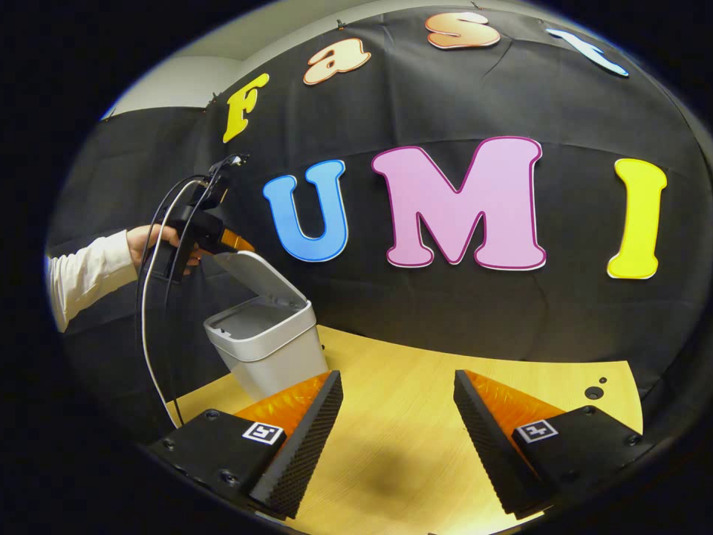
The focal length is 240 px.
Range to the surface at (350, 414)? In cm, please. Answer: Close to 48.2 centimetres.
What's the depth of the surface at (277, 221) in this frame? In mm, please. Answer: It's roughly 740 millimetres from the lens.
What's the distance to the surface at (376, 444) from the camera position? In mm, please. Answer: Somewhere near 376 millimetres.
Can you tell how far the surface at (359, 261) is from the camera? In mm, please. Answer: Depth: 646 millimetres.
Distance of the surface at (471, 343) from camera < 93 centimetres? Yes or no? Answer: yes
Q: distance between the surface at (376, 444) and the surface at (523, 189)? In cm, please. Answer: I'd say 68.4 centimetres.
